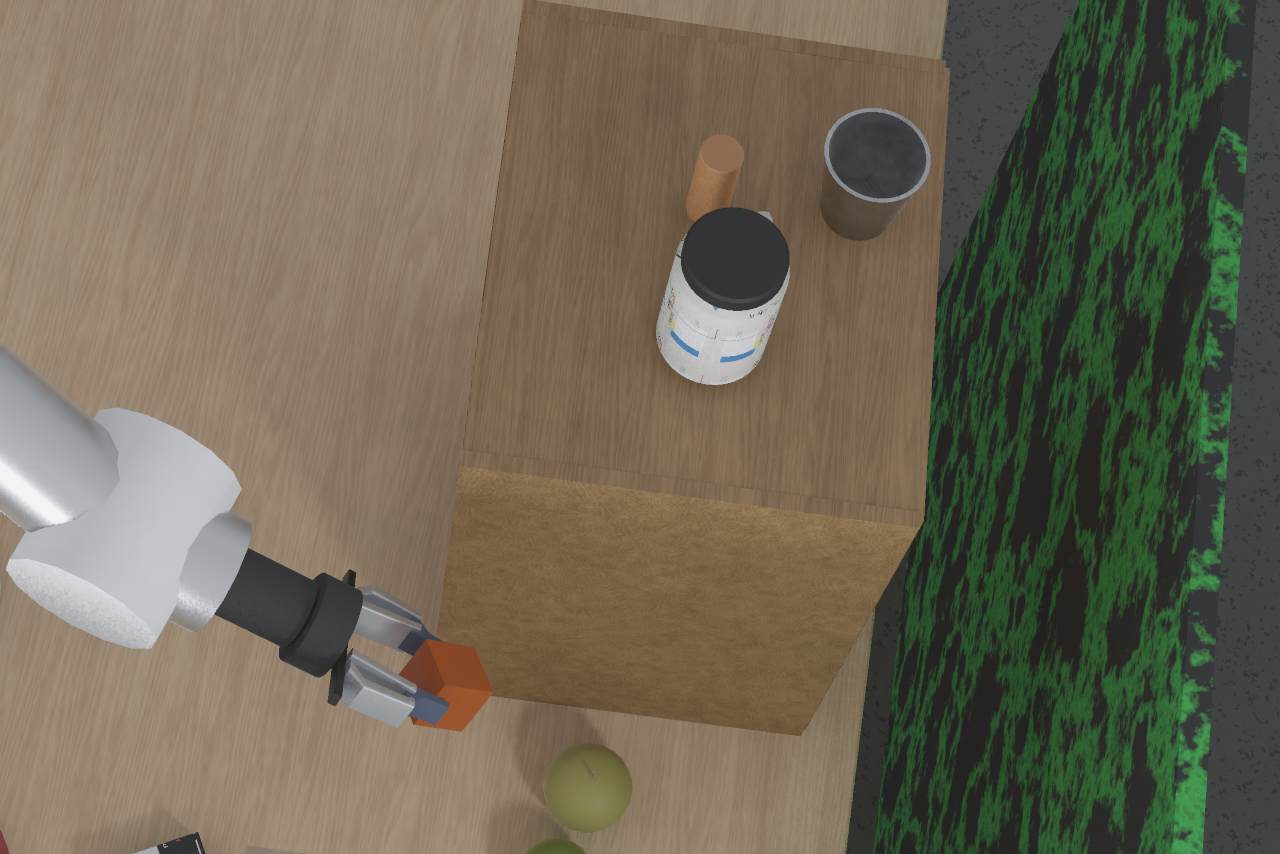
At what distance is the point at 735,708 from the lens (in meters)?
2.18

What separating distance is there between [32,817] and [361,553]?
0.34 metres

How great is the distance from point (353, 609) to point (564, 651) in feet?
1.17

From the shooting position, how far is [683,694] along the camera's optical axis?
2.16 m

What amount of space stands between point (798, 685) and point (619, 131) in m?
0.48

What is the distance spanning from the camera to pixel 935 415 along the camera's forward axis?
121.78 inches

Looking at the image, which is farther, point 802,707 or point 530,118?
point 802,707

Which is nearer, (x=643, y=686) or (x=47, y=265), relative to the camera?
(x=643, y=686)

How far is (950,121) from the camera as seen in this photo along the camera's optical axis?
3352 millimetres

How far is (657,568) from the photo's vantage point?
1.91m

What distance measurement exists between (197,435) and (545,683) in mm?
373

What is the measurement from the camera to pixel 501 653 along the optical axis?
211.1cm

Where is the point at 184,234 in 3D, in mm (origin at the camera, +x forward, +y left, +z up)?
(2345, 397, 168)

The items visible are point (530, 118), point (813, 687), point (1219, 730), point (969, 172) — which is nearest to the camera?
point (530, 118)

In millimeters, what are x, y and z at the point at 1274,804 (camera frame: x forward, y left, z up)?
(3036, -715, -426)

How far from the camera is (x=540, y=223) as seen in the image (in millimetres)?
1861

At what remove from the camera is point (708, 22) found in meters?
2.50
